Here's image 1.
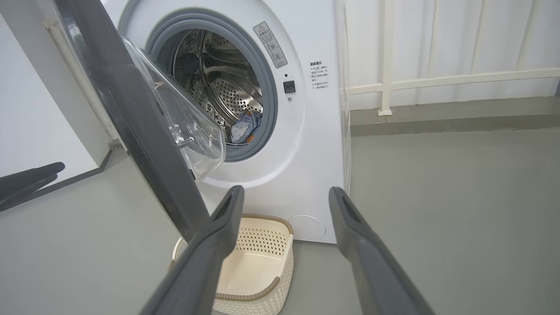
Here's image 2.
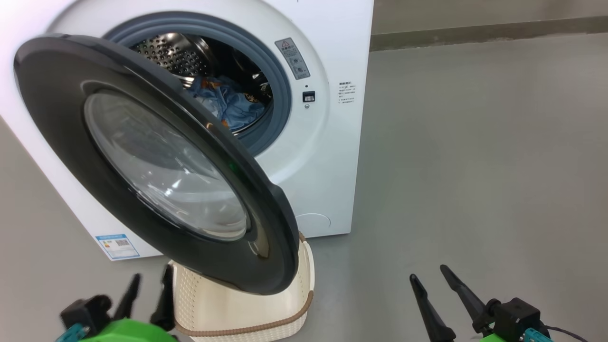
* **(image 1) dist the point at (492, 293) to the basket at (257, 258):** 21in.
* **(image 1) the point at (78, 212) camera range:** 42in.
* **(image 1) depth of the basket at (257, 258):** 24in.
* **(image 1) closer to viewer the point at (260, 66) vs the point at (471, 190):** The point at (260, 66).
